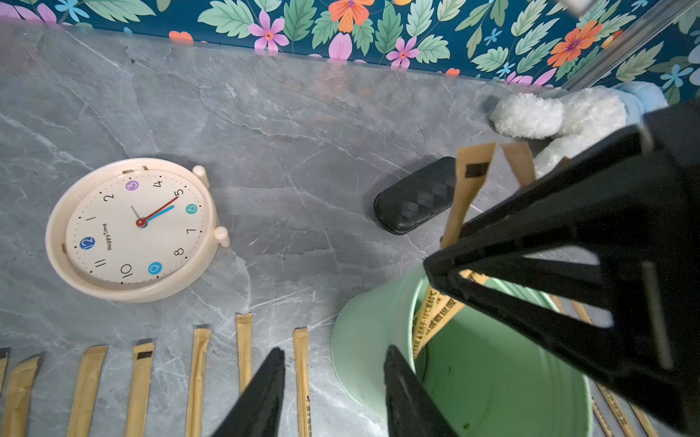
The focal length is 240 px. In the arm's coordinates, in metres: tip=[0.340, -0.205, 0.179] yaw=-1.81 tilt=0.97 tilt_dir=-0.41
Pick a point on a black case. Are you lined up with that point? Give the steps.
Black case: at (419, 196)
Where the gripper would land if lowered vertically: (296, 356)
Error right in the picture ≈ 0.133 m
Error up in the picture ≈ 0.164 m
Picture right, in the arm's axes = (cos(yaw), sin(yaw)) = (cos(-1.81), sin(-1.81)) = (-0.237, -0.972)
Picture up, in the arm's axes = (-sin(yaw), cos(yaw)) = (0.972, -0.237)
Move = error right × picture right + error up × picture up = 0.133 × (-0.237, -0.972) + 0.164 × (0.972, -0.237) = (0.128, -0.168) m
Goal = tip + move = (0.340, -0.205) + (0.128, -0.168) = (0.468, -0.373) m
Distance to move = √(0.128² + (-0.168)²) = 0.211 m
Lined up (within 0.02 m)? 0.211 ≥ 0.02, so no
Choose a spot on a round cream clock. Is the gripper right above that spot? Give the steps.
Round cream clock: at (135, 232)
Where the gripper would land if lowered vertically: (296, 356)
Error right in the picture ≈ -0.153 m
Error up in the picture ≈ 0.091 m
Picture right, in the arm's axes = (cos(yaw), sin(yaw)) = (cos(-1.81), sin(-1.81)) = (-0.237, -0.972)
Picture up, in the arm's axes = (-sin(yaw), cos(yaw)) = (0.972, -0.237)
Move = error right × picture right + error up × picture up = -0.153 × (-0.237, -0.972) + 0.091 × (0.972, -0.237) = (0.125, 0.127) m
Goal = tip + move = (0.340, -0.205) + (0.125, 0.127) = (0.465, -0.078) m
Distance to move = √(0.125² + 0.127²) = 0.178 m
Lined up (within 0.02 m)? 0.178 ≥ 0.02, so no
